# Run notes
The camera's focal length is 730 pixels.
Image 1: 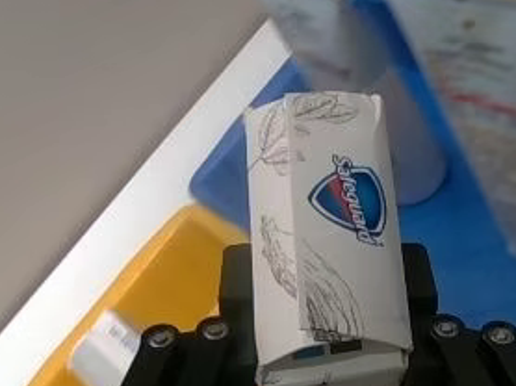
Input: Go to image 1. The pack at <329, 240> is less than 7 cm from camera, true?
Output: No
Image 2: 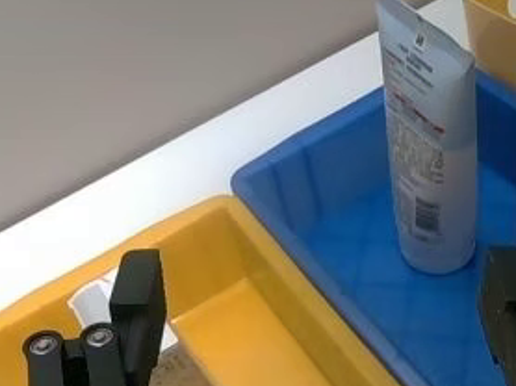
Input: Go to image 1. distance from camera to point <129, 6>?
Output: 57.0 cm
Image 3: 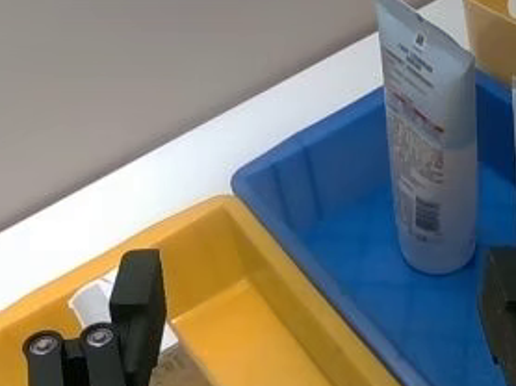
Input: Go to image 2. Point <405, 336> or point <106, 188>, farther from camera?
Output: Point <106, 188>
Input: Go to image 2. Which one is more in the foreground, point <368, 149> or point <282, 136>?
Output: Point <368, 149>
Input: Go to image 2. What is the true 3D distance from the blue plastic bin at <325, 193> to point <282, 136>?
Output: 11.2 cm
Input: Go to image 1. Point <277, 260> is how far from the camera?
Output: 14.8 cm
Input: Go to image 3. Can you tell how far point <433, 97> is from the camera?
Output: 34.3 cm
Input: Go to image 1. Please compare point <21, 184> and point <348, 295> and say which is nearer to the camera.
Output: Point <348, 295>
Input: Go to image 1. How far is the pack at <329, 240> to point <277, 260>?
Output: 1.1 cm
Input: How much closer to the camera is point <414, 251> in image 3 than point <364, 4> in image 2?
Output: 21.9 cm
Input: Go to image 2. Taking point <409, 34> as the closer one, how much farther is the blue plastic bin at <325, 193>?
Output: 16.2 cm
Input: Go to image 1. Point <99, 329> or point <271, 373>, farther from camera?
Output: Point <99, 329>
